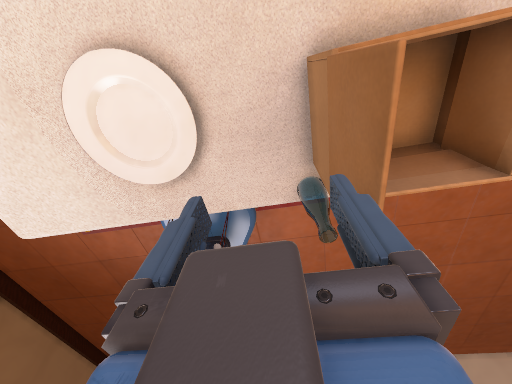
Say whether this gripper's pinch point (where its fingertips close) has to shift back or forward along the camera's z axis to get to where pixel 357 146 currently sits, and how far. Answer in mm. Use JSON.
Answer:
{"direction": "forward", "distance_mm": 29}

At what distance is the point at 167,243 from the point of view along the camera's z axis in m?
0.114

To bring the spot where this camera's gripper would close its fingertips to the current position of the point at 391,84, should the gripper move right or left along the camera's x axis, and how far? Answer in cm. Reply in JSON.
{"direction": "right", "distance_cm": 7.6}

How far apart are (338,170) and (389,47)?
140mm

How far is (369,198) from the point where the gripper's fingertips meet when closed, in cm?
7.1

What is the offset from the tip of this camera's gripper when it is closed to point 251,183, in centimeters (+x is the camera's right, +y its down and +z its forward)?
(-1.8, -2.7, 32.6)

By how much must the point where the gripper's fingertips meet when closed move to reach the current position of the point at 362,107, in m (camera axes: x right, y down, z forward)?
(0.078, -0.075, 0.008)

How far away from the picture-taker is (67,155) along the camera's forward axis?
0.467 m

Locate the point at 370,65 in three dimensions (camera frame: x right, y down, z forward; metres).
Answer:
(0.081, -0.089, 0.145)

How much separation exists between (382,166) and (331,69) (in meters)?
0.122

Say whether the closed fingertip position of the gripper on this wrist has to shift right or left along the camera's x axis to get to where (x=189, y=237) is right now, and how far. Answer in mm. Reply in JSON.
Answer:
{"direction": "left", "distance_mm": 49}

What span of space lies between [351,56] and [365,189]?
0.112 metres

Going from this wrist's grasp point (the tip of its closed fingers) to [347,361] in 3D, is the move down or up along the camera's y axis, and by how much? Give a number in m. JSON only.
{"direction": "down", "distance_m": 0.032}

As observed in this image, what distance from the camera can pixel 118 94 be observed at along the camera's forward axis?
391 mm

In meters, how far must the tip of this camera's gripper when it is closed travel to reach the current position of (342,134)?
0.121

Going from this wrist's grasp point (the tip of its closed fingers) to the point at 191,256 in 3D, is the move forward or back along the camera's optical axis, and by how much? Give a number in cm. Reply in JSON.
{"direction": "back", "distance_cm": 10.1}

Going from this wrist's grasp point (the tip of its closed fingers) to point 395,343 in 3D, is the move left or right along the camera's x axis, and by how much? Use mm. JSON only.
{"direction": "right", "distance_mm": 26}

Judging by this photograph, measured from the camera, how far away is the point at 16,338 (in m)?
2.028

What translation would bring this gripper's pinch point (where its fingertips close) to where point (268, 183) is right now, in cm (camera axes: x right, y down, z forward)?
(2.2, -2.7, 32.4)

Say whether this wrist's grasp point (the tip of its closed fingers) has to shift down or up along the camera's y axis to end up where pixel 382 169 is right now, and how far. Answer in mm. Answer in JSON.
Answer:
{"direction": "up", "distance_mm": 24}
